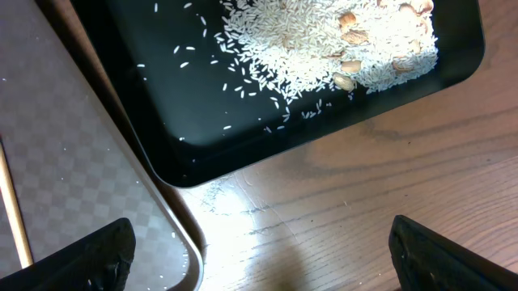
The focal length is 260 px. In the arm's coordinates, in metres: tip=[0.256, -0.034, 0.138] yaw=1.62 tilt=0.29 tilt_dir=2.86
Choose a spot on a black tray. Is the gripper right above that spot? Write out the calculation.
Black tray: pixel (176, 104)
Where the gripper would land: (243, 165)
Error right in the image ≈ -0.056 m
Error up in the image ≈ 0.048 m
Image right, in the arm's axes = (cos(yaw), sin(yaw)) = (cos(1.62), sin(1.62)) = (-0.049, 0.999)
Image up, in the arm's axes = (-sin(yaw), cos(yaw)) = (-0.999, -0.049)
Move = error right * image right + error up * image up = -0.056 * (-0.049, 0.999) + 0.048 * (-0.999, -0.049) = (-0.045, -0.058) m
New position = tip + move = (0.256, -0.034) + (-0.045, -0.058) = (0.211, -0.092) m
Distance to move = sqrt((-0.045)^2 + (-0.058)^2) = 0.073 m
Lined up (within 0.02 m)? 0.073 >= 0.02, so no
